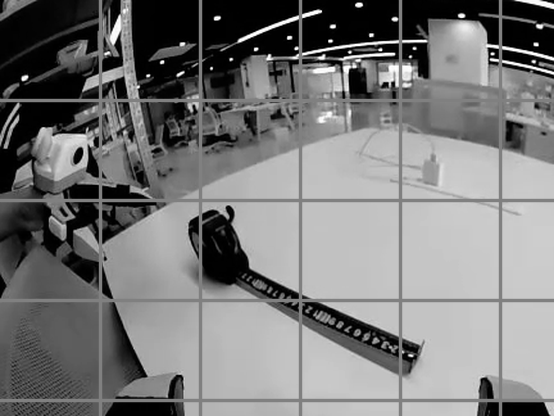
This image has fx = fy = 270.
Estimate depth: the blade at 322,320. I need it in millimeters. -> 252 mm
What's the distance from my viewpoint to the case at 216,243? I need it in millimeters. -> 334 mm
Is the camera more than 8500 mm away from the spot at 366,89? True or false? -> false
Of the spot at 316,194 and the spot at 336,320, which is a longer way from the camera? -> the spot at 316,194
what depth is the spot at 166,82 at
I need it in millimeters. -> 5265 mm
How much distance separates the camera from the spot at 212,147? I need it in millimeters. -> 4584 mm
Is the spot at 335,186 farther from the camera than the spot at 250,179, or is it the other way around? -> the spot at 250,179
